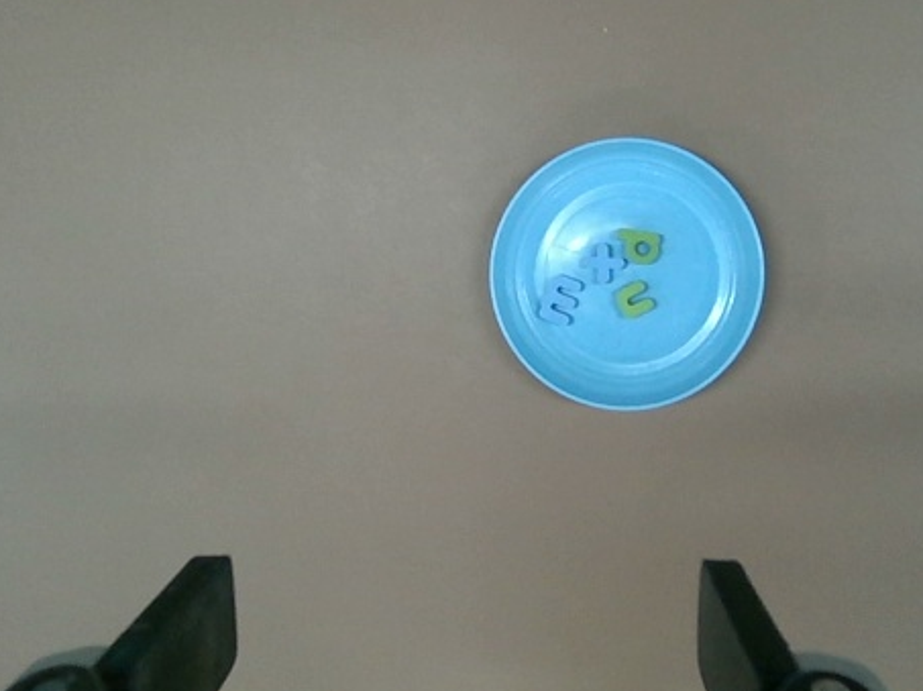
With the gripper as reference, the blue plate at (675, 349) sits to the right.
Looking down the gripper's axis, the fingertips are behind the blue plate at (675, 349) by 43.0 cm.
